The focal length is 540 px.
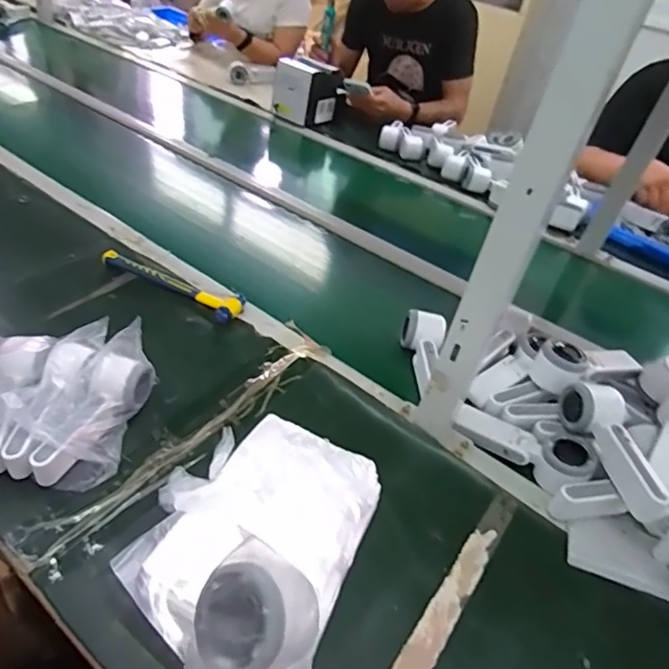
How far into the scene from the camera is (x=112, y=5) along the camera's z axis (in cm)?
197.8

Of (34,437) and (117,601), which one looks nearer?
(117,601)

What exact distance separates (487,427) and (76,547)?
482mm

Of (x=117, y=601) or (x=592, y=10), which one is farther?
(x=117, y=601)

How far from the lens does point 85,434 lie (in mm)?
559

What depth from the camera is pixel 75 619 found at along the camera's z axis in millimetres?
464

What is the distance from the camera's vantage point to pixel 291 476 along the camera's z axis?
1.815 feet

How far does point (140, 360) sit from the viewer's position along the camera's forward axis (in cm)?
61.9

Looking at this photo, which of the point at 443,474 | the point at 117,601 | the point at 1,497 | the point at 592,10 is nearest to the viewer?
the point at 592,10

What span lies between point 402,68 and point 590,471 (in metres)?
1.479

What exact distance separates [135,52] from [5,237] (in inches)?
48.17

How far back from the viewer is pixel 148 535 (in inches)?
18.63

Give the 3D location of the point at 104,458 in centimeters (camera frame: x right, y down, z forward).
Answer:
(-24.9, 13.4, 57.0)

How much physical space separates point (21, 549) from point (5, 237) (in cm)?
57.8

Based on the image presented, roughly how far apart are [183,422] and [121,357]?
108mm

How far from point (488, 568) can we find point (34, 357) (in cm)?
54.0

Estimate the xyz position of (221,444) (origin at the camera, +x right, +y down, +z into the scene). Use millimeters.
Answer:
(-115, 112, 541)

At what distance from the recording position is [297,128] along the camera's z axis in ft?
4.671

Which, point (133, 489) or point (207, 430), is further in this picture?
point (207, 430)

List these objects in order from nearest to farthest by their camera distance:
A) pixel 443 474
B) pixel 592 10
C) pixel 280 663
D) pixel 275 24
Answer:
pixel 280 663 → pixel 592 10 → pixel 443 474 → pixel 275 24

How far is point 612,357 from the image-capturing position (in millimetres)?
762

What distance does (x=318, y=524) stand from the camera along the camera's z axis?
515mm

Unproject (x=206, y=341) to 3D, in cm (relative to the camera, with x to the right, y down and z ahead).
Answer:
(-18.3, 1.0, 75.0)
